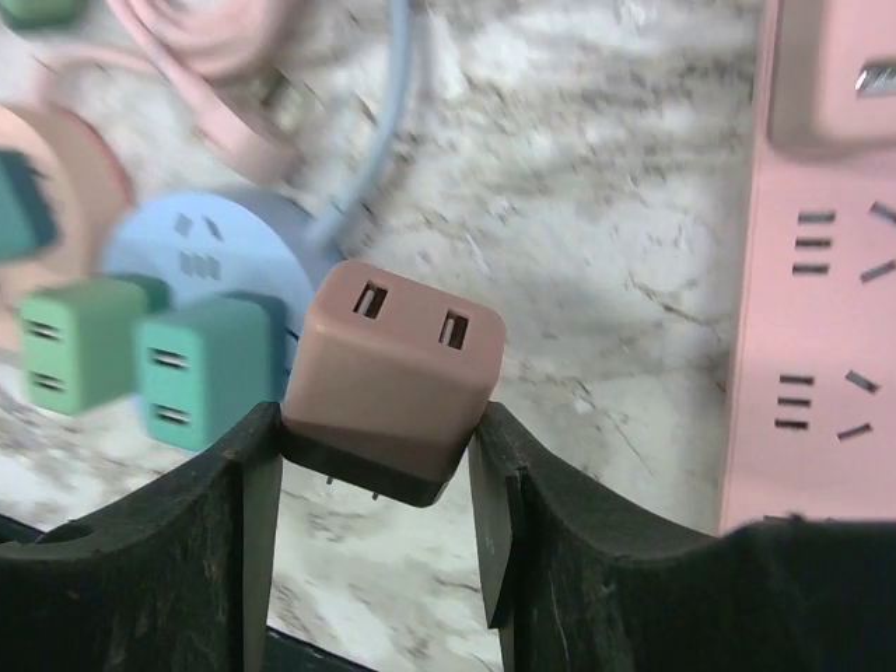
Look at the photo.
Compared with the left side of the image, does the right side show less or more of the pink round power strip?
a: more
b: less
b: less
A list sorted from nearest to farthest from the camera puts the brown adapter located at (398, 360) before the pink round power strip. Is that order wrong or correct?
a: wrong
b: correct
b: correct
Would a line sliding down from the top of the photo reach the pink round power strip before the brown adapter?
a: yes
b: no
a: yes
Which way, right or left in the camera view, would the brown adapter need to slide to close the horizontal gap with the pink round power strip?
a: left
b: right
a: left
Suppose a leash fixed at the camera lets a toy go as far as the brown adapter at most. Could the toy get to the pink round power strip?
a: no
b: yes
a: no
